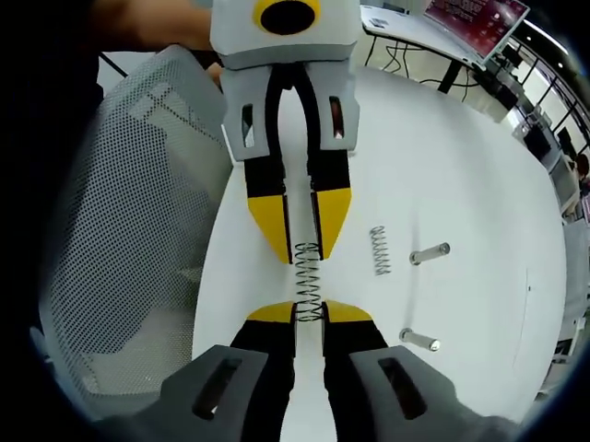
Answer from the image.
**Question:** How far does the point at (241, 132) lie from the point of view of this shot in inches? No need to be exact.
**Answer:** The camera is 4 inches from the point at (241, 132).

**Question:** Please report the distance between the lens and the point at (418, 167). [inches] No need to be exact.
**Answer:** About 10 inches.

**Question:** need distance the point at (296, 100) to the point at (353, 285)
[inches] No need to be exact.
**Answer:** Somewhere around 11 inches.

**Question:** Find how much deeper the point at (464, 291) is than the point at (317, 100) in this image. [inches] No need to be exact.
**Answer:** 3 inches.

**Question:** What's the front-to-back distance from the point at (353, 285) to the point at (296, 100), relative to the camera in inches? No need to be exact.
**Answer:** I'd say 4 inches.

